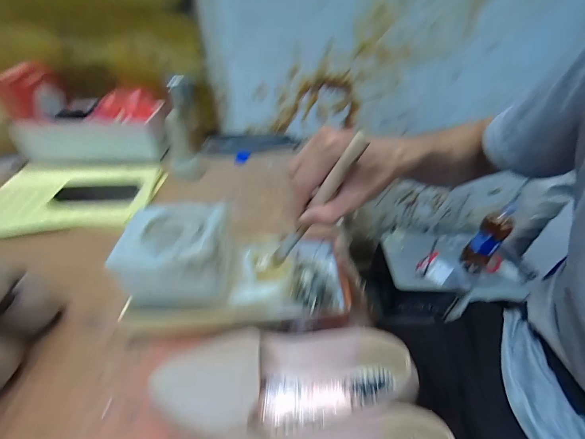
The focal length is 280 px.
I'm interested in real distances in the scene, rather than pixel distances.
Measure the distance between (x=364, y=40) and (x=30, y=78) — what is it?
715 millimetres

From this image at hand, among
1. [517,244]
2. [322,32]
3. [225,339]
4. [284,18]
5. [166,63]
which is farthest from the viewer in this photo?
[517,244]

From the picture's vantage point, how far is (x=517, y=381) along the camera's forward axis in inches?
13.35

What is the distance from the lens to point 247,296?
1.184 ft

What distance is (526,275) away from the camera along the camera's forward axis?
3.106 feet

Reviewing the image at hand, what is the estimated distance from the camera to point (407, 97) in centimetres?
78.5

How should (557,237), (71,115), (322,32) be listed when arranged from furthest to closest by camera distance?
(557,237) > (322,32) > (71,115)

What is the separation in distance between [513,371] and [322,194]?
33.3 cm

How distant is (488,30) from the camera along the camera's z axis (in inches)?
28.58

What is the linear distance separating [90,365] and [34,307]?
10.2 centimetres

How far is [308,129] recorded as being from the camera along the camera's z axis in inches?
31.72

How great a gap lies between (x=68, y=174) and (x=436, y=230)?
1.174m

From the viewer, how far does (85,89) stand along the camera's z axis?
0.672 m

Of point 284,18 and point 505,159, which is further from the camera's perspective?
point 284,18

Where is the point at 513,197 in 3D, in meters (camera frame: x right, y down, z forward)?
(0.811, -0.079, 1.035)

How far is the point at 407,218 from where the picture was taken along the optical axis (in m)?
1.087

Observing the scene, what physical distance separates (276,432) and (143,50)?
923 millimetres

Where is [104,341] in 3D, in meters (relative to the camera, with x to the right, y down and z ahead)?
(-0.224, 0.146, 0.335)

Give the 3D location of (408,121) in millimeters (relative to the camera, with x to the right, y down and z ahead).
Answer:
(343, -288, 831)

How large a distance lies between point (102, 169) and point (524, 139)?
2.392ft

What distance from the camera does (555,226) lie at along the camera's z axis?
95.1 centimetres

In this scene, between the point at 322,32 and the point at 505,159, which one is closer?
the point at 505,159
